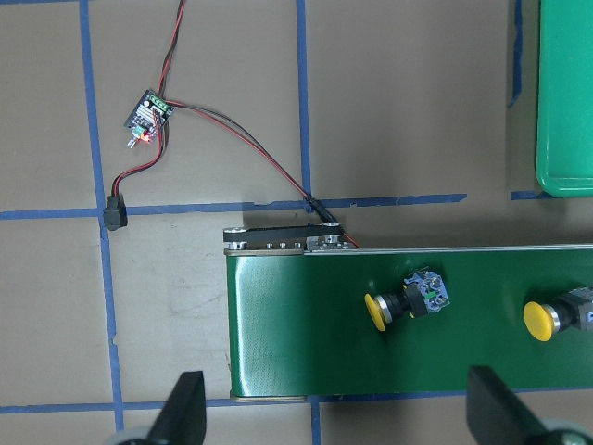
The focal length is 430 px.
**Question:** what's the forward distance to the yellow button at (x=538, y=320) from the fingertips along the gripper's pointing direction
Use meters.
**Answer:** 0.261 m.

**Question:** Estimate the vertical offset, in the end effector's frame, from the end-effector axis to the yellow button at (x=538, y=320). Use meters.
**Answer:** 0.067 m down.

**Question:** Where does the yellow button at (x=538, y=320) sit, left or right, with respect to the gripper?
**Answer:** Right.

